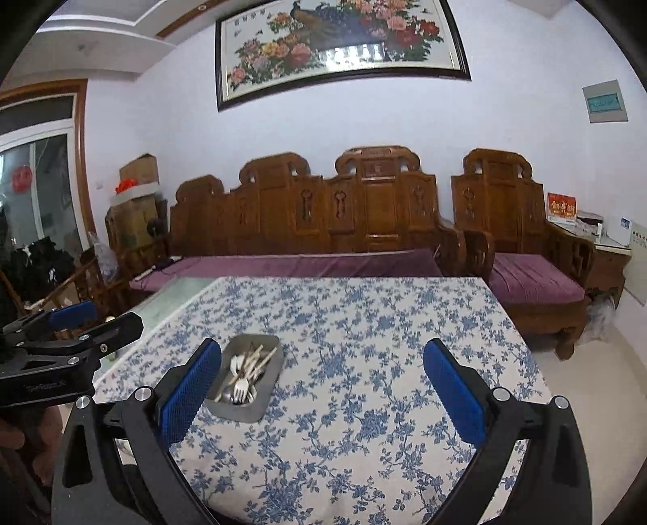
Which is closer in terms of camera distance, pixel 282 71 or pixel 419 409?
pixel 419 409

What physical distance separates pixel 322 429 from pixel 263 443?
103 mm

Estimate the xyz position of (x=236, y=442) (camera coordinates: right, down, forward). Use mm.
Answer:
(-147, 292, 337)

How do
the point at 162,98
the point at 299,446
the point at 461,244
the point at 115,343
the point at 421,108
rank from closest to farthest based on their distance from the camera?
the point at 115,343, the point at 299,446, the point at 461,244, the point at 421,108, the point at 162,98

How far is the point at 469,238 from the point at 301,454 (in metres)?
1.04

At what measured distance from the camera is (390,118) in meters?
1.29

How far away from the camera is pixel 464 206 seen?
4.271ft

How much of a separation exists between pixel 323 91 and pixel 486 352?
1.65 m

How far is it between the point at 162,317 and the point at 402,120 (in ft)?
5.32

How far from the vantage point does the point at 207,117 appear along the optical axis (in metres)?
1.56

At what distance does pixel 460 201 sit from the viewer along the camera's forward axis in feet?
4.28

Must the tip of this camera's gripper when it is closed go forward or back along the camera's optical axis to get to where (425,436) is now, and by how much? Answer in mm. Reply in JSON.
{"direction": "forward", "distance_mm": 184}

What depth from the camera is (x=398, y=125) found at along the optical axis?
4.237 ft

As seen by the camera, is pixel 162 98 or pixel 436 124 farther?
pixel 162 98

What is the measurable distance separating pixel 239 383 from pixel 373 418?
254mm

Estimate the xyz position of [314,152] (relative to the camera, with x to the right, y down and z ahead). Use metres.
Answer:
(-0.048, -0.778, 1.490)

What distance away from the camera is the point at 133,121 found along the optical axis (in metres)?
1.71

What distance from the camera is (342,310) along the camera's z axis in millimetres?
712

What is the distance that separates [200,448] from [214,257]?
1.60m

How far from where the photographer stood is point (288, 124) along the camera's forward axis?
145.6cm

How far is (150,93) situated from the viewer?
1.54 meters

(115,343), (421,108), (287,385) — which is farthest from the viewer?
(421,108)

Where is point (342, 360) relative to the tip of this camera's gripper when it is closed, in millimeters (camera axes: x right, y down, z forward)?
(44, 157, 390)

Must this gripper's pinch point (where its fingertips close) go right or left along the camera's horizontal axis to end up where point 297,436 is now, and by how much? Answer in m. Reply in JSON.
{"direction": "left", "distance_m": 0.043}

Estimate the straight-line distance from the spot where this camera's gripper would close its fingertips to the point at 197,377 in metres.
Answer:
0.07

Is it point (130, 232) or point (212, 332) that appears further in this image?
point (130, 232)

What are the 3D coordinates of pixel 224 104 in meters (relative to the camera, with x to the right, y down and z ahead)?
(-0.745, -1.284, 1.477)
